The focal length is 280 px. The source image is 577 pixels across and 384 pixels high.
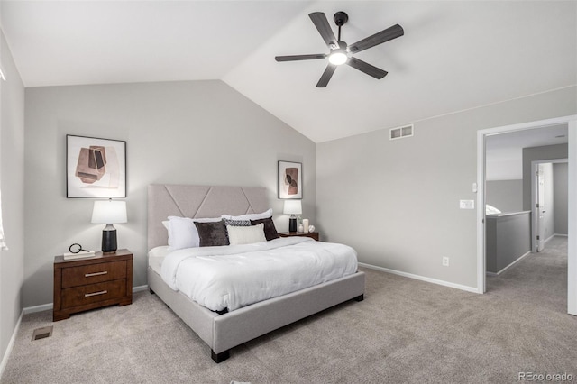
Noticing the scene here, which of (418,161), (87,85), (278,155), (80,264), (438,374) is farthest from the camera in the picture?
(278,155)

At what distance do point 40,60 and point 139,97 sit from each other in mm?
1255

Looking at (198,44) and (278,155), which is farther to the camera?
(278,155)

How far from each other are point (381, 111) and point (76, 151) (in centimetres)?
421

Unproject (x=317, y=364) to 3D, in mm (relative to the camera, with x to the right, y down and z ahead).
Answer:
(220, 1297, 2123)

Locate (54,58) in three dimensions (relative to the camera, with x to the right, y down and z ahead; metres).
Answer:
(-2.20, -1.26, 2.66)

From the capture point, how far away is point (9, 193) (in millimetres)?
2381

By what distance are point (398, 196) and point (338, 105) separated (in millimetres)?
1795

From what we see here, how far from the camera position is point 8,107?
234 cm

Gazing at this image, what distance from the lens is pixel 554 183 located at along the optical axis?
883 centimetres

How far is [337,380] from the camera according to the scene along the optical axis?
1.94 m

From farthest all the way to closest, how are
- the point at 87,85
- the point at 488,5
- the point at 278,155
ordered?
the point at 278,155
the point at 87,85
the point at 488,5

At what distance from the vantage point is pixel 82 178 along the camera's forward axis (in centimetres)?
343

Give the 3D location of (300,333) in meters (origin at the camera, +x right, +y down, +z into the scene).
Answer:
(0.11, 1.30, 2.61)

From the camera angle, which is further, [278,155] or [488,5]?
[278,155]

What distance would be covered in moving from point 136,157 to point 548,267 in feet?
23.3

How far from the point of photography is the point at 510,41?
2738 millimetres

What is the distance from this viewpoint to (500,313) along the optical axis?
10.1 ft

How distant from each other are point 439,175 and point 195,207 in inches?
144

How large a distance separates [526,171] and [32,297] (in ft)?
30.6

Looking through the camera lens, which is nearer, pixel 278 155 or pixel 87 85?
pixel 87 85

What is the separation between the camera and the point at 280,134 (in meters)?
5.47

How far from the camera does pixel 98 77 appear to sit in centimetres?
337
